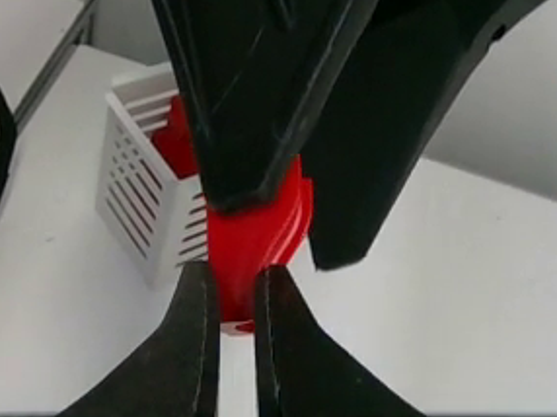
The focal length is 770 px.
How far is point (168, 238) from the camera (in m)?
0.429
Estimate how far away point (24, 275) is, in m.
0.455
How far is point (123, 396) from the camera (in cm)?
8.6
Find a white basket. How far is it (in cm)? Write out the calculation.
Location: (150, 207)
Opposite edges: (120, 79), (169, 282)
Size in pixels = √((169 - 120)² + (282 - 79)²) = 209 px
True size ≈ 12.4 cm
Distance from the camera = focal length · true size / size in pixels = 770 · 12.4 / 209 = 45.7 cm
